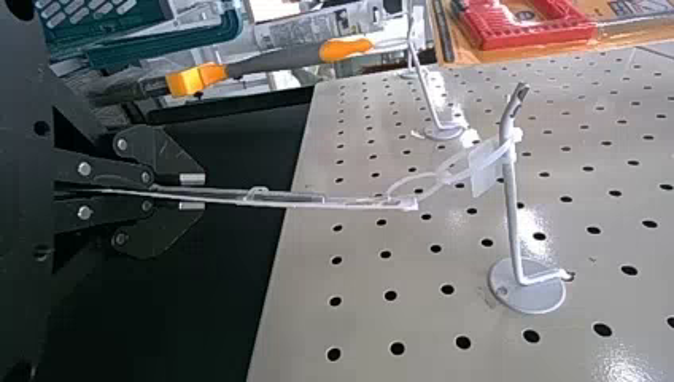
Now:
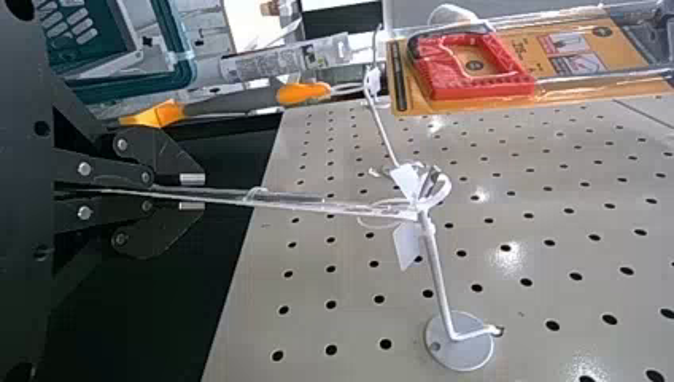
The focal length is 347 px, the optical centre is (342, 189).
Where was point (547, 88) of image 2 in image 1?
[609, 31]
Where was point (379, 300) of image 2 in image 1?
[435, 249]
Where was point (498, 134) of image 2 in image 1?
[544, 95]
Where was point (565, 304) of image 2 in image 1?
[641, 251]
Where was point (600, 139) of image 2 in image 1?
[660, 95]
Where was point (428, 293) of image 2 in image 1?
[488, 242]
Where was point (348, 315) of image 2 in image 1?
[405, 264]
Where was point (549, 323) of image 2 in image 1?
[624, 268]
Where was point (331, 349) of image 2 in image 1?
[390, 295]
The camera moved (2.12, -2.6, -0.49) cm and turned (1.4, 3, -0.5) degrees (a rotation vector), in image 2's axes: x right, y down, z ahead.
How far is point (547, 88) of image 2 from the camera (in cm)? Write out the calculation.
Match in image 1: (609, 31)
Lens distortion: small
Without the rotation = (609, 31) rotated by (-1.4, -3, 0.5) degrees = (580, 49)
Shift in y = 49 − 88 = -39 px
Pixels from centre = 49 − 189 = -140 px
Depth = (focal length × move down − pixels from centre × move ahead) / shift = (347 × (-2.6) − (-140) × (-0.49)) / (-39) = (-902.2 − 68.6) / (-39) = -970.8 / (-39) = 24.9 cm
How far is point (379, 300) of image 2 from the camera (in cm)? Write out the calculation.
Match in image 1: (435, 249)
Lens distortion: small
Without the rotation = (435, 249) rotated by (-1.4, -3, 0.5) degrees = (416, 258)
Shift in y = 258 − 300 = -42 px
Pixels from centre = 258 − 189 = 69 px
Depth = (focal length × move down − pixels from centre × move ahead) / shift = (347 × (-2.6) − 69 × (-0.49)) / (-42) = (-902.2 − (-33.81)) / (-42) = -868.39 / (-42) = 20.7 cm
